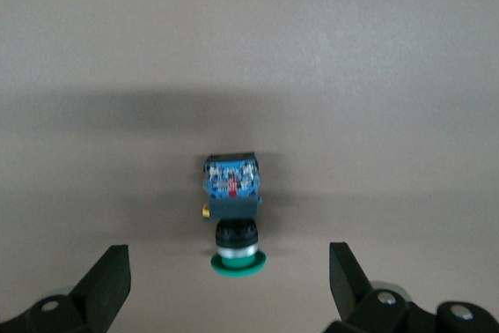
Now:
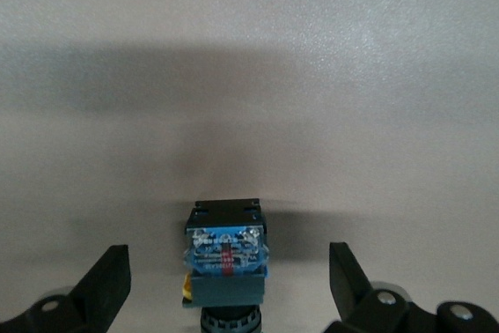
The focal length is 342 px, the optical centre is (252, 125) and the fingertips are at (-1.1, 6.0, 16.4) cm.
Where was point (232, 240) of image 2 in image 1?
[235, 171]
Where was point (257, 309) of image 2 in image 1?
[254, 225]
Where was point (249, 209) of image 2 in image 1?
[247, 155]
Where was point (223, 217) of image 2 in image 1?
[229, 158]
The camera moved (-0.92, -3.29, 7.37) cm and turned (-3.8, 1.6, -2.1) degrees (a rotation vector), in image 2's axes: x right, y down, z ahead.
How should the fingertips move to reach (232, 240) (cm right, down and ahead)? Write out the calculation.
In image 1: (235, 171)
Lens distortion: small
Corrected for the turn = (235, 171) rotated by (3.8, -1.6, 2.1) degrees = (224, 147)
Shift in y = 147 - 240 = -93 px
Pixels from centre = 147 - 125 = 22 px
Depth = (focal length × move down - pixels from centre × move ahead) / shift = (342 × (-3.29) - 22 × 7.37) / (-93) = (-1125.18 - 162.14) / (-93) = -1287.32 / (-93) = 13.8 cm
Right of the camera = (x - centre x) × depth / focal length = (232 - 252) × 13.8 / 342 = -0.8 cm
Down from the camera = (y - centre y) × depth / focal length = (240 - 125) × 13.8 / 342 = 4.6 cm
From the fingertips = (right, down, depth) - fingertips = (-0.8, 4.6, 13.8) - (-1.1, 6.0, 16.4) = (0.3, -1.4, -2.6) cm
Would the fingertips close on that exact spot? maybe
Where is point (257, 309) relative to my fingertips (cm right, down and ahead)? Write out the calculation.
In image 1: (254, 225)
Lens distortion: small
Corrected for the turn = (254, 225) rotated by (3.8, -1.6, 2.1) degrees = (241, 201)
Shift in y = 201 - 309 = -108 px
Pixels from centre = 201 - 125 = 76 px
Depth = (focal length × move down - pixels from centre × move ahead) / shift = (342 × (-3.29) - 76 × 7.37) / (-108) = (-1125.18 - 560.12) / (-108) = -1685.3 / (-108) = 15.6 cm
Right of the camera = (x - centre x) × depth / focal length = (257 - 252) × 15.6 / 342 = 0.2 cm
Down from the camera = (y - centre y) × depth / focal length = (309 - 125) × 15.6 / 342 = 8.4 cm
From the fingertips = (right, down, depth) - fingertips = (0.2, 8.4, 15.6) - (-1.1, 6.0, 16.4) = (1.3, 2.4, -0.8) cm
Would the fingertips close on that exact spot? no
